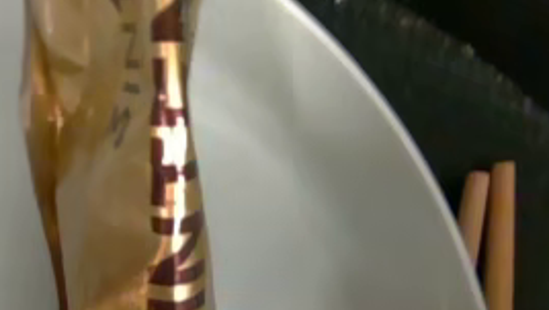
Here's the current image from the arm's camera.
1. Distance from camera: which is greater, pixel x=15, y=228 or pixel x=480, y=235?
pixel x=480, y=235
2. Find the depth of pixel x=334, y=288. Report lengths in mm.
121 mm
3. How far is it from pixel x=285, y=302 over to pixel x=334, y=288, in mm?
9 mm
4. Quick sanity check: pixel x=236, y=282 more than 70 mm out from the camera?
yep
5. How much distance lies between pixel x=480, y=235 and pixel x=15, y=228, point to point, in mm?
93 mm
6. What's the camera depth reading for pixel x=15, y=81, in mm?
103 mm
